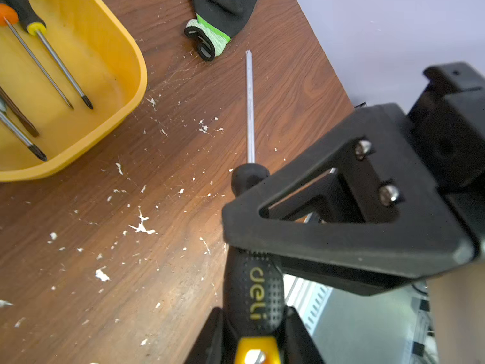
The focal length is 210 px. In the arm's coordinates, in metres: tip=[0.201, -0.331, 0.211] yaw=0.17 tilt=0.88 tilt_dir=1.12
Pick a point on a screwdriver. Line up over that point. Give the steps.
Screwdriver: pixel (254, 279)
Going straight down, the gripper lands at: (252, 310)
Offset right in the picture ~ -0.009 m
Offset up in the picture ~ 0.015 m
Picture right, in the arm's axes = (cos(yaw), sin(yaw)) = (cos(0.17), sin(0.17)) = (0.986, 0.169)
Picture up, in the arm's axes = (-sin(yaw), cos(yaw)) = (-0.169, 0.986)
Move = offset right * picture right + offset up * picture up = -0.009 * (0.986, 0.169) + 0.015 * (-0.169, 0.986) = (-0.011, 0.013) m
Goal = tip + move = (0.201, -0.331) + (-0.011, 0.013) = (0.190, -0.318) m
Length of the move = sqrt((-0.011)**2 + 0.013**2) = 0.017 m
Lined up already (within 0.02 m)? 0.017 < 0.02, so yes
